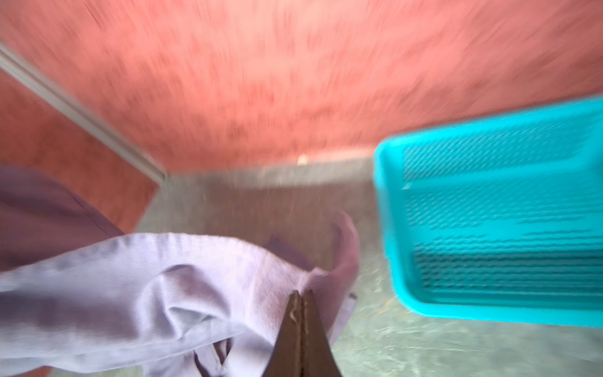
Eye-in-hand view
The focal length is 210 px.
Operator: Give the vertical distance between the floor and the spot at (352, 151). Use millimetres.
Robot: 0
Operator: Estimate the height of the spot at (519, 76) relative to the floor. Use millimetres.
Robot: 120
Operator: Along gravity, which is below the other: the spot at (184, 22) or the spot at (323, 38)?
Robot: spot at (323, 38)
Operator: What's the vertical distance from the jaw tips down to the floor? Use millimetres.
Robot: 315
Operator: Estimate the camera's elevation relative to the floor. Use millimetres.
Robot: 415
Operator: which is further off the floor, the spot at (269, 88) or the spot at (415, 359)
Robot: spot at (269, 88)
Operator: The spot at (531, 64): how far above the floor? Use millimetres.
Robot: 137
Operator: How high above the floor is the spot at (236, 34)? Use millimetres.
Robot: 313
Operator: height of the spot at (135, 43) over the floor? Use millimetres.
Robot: 361
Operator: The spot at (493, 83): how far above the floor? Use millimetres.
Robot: 116
